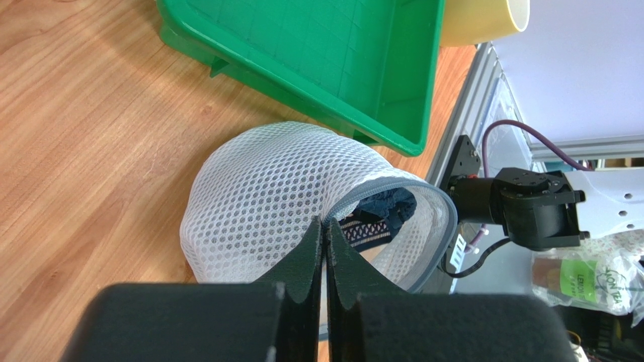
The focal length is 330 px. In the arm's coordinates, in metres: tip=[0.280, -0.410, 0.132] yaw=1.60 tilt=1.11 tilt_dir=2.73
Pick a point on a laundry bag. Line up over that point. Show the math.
Laundry bag: pixel (257, 203)
Where the gripper would land: (296, 223)
Error right in the image ≈ -0.012 m
Error up in the image ≈ 0.009 m
Image right, in the arm's axes = (cos(yaw), sin(yaw)) = (cos(1.60), sin(1.60)) = (-0.029, 1.000)
Image up, in the arm's axes = (-sin(yaw), cos(yaw)) = (-1.000, -0.029)
Move = error right × image right + error up × image up = -0.012 × (-0.029, 1.000) + 0.009 × (-1.000, -0.029) = (-0.009, -0.012) m
Target = tip + move = (0.280, -0.410) + (-0.009, -0.012) = (0.271, -0.422) m
Distance to move = √((-0.009)² + (-0.012)²) = 0.015 m
Lined up before moving (within 0.02 m)? 0.015 < 0.02, so yes
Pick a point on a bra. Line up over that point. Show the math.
Bra: pixel (385, 202)
Where the gripper would land: (296, 223)
Error right in the image ≈ 0.044 m
Error up in the image ≈ 0.011 m
Image right, in the arm's axes = (cos(yaw), sin(yaw)) = (cos(1.60), sin(1.60)) = (-0.029, 1.000)
Image up, in the arm's axes = (-sin(yaw), cos(yaw)) = (-1.000, -0.029)
Move = error right × image right + error up × image up = 0.044 × (-0.029, 1.000) + 0.011 × (-1.000, -0.029) = (-0.012, 0.044) m
Target = tip + move = (0.280, -0.410) + (-0.012, 0.044) = (0.268, -0.366) m
Distance to move = √((-0.012)² + 0.044²) = 0.046 m
Lined up before moving (within 0.02 m)? 0.046 ≥ 0.02, so no
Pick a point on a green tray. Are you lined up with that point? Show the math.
Green tray: pixel (340, 68)
Where the gripper would land: (296, 223)
Error right in the image ≈ 0.117 m
Error up in the image ≈ 0.147 m
Image right, in the arm's axes = (cos(yaw), sin(yaw)) = (cos(1.60), sin(1.60)) = (-0.029, 1.000)
Image up, in the arm's axes = (-sin(yaw), cos(yaw)) = (-1.000, -0.029)
Move = error right × image right + error up × image up = 0.117 × (-0.029, 1.000) + 0.147 × (-1.000, -0.029) = (-0.150, 0.113) m
Target = tip + move = (0.280, -0.410) + (-0.150, 0.113) = (0.130, -0.297) m
Distance to move = √((-0.150)² + 0.113²) = 0.188 m
Lined up (within 0.02 m)? 0.188 ≥ 0.02, so no
